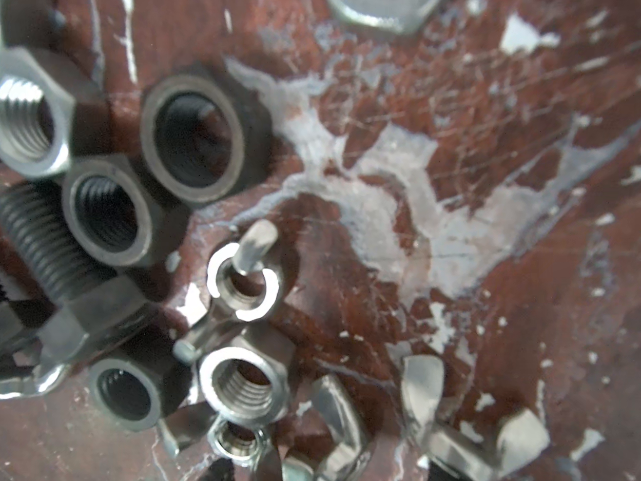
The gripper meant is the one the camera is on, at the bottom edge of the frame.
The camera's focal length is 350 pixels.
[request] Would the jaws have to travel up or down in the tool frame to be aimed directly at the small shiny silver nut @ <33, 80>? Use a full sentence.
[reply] For pointing at the small shiny silver nut @ <33, 80>, the required vertical shift in gripper coordinates is up.
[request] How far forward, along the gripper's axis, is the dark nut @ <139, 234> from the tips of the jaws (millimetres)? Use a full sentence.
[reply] The gripper's remaining advance to be level with the dark nut @ <139, 234> is 12 millimetres.
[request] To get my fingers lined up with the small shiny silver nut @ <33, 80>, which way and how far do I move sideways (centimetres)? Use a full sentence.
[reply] The TCP must translate sideways to align with the small shiny silver nut @ <33, 80>, by 6.0 centimetres left.
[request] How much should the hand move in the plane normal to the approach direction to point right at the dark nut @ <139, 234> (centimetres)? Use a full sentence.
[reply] The alignment correction needed for the dark nut @ <139, 234> in the gripper's frame is 4.1 centimetres left and 6.1 centimetres up.
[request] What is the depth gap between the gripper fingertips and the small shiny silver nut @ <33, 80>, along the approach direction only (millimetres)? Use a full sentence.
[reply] Along where the gripper points, the separation between its tips and the small shiny silver nut @ <33, 80> is 22 millimetres.
